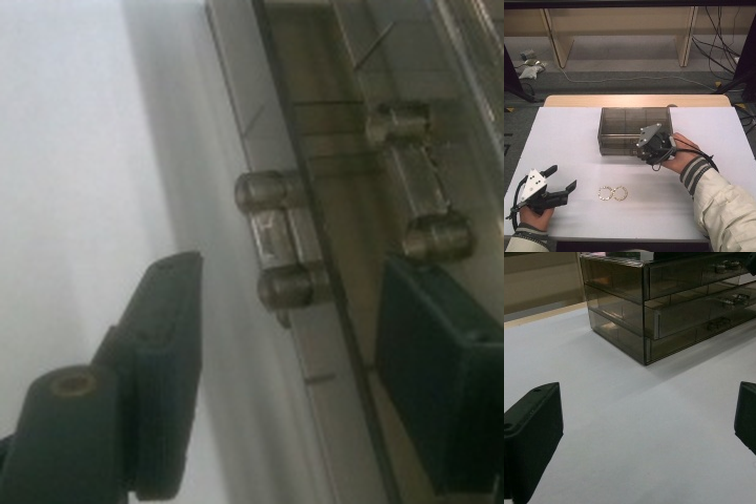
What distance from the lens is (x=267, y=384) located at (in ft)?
0.587

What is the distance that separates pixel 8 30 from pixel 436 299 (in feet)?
0.580

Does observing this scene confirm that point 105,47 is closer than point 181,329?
No

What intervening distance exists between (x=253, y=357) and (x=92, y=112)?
0.332 ft

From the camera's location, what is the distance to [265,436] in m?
0.173

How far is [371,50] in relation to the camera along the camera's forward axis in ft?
0.417

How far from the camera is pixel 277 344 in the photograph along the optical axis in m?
0.184

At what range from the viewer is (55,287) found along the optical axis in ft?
0.543

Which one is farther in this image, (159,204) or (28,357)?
(159,204)

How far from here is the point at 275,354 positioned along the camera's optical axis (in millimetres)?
183

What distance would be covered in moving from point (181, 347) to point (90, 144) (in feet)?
0.417

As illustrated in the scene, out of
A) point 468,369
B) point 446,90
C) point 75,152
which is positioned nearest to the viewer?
point 468,369

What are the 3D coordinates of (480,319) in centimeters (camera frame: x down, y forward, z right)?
(0.9, 7.2, 3.1)

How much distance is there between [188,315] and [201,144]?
125 millimetres

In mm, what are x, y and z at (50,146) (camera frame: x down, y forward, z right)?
(-35, 178, -67)

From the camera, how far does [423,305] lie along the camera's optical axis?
77mm

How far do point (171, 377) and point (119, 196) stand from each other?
121 mm

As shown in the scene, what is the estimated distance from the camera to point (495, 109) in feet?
0.328

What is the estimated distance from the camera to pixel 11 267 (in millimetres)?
163

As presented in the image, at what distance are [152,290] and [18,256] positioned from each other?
0.096 metres

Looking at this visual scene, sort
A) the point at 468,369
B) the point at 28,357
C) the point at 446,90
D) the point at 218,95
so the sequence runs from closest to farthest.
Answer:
the point at 468,369 → the point at 446,90 → the point at 28,357 → the point at 218,95

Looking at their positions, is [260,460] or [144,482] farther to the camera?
[260,460]

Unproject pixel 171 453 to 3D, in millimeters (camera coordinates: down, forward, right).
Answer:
(26, 69, -10)
